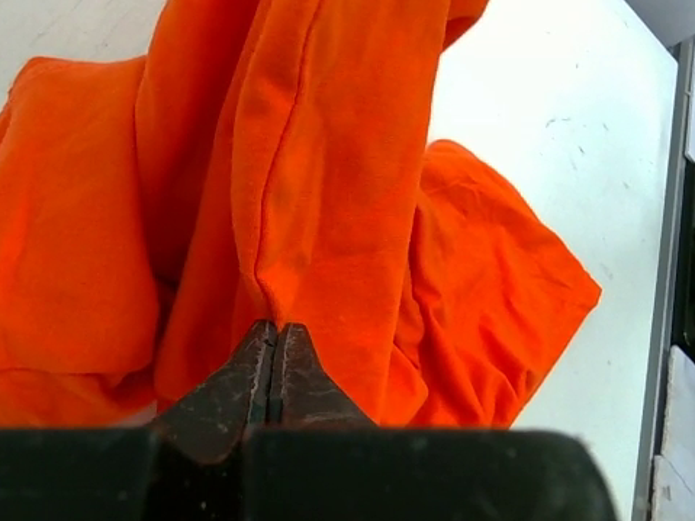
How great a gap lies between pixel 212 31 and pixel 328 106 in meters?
0.040

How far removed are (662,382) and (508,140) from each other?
0.205 m

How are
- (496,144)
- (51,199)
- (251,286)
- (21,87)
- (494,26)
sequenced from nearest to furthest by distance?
(251,286) < (51,199) < (21,87) < (496,144) < (494,26)

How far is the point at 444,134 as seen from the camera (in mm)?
359

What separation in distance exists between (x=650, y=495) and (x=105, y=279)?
37.3 cm

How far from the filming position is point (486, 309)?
1.074 feet

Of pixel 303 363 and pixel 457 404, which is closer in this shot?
pixel 303 363

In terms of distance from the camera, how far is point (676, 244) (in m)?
0.484

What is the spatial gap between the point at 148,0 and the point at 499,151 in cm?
23.6

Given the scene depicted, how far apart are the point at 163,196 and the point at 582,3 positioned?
0.489 metres

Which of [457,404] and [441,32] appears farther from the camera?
[457,404]

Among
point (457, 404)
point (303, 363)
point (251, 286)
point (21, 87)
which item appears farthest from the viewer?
point (457, 404)

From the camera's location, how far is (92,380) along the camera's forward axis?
5.87 inches

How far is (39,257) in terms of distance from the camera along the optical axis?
150mm

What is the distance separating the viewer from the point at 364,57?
15.2 cm

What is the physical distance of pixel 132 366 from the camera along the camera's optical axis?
0.153 meters

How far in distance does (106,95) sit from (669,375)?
0.415 m

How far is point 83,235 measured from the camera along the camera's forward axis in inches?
6.00

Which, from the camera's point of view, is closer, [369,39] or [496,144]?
[369,39]

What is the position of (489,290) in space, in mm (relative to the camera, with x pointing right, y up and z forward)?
(81, -18, 332)

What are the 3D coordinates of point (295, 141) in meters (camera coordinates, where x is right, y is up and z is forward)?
(-0.013, 0.029, 0.141)

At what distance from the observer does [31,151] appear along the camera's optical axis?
0.166m

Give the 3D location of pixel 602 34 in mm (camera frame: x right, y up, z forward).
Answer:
(227, 202, 528)
